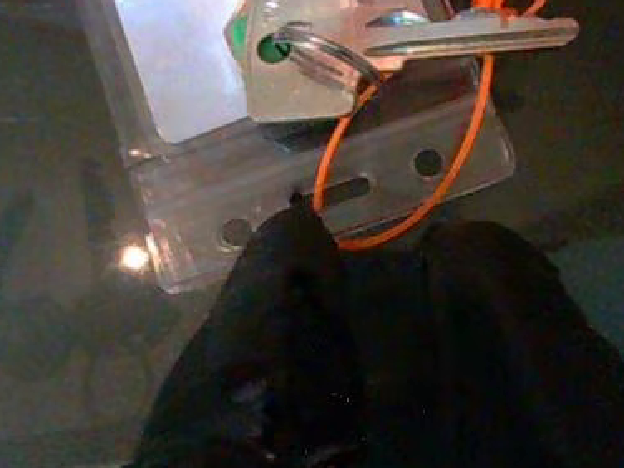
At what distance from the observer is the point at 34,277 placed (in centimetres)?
11.6

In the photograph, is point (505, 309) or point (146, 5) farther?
point (146, 5)

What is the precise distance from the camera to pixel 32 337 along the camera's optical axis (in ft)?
0.38

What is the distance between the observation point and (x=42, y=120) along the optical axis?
0.387 ft

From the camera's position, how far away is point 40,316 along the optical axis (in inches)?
4.55

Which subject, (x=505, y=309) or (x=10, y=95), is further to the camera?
(x=10, y=95)

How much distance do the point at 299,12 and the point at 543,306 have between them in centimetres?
5.8

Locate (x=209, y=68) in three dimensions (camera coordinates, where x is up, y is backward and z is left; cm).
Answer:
(2.8, -11.4, 1.8)

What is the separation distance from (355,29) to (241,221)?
0.04 meters

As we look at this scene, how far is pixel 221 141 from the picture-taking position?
4.46 inches

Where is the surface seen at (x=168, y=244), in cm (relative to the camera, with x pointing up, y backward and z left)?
(-0.2, -11.4, 2.4)

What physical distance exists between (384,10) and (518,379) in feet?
0.20

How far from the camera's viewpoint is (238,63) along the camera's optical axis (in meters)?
0.11

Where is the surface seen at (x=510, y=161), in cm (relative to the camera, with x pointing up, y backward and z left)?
(1.2, -10.9, -3.3)

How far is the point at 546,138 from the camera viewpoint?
110 millimetres

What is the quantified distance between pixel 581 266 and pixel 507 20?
0.04 m

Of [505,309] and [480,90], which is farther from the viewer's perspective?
[480,90]

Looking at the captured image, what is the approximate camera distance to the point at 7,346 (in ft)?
0.38

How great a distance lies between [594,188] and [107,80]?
0.09m

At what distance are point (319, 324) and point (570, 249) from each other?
0.05 meters

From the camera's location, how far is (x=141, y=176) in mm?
115
